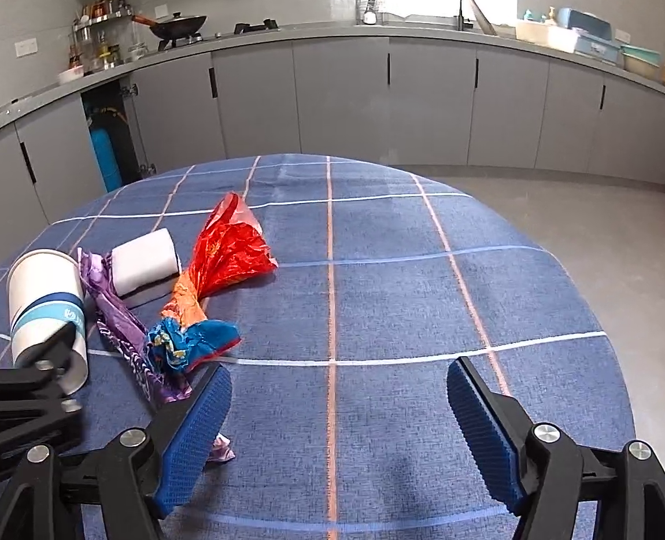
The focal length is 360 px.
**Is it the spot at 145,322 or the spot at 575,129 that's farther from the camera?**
Probably the spot at 575,129.

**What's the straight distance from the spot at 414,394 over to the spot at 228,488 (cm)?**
They're about 10.3 cm apart.

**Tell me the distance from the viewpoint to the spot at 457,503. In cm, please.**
12.1 cm or so.

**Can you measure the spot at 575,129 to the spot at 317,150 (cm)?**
About 146.6 cm apart.

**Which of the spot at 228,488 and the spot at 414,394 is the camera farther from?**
The spot at 414,394 is farther.

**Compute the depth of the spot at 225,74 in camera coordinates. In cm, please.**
143.1 cm from the camera.

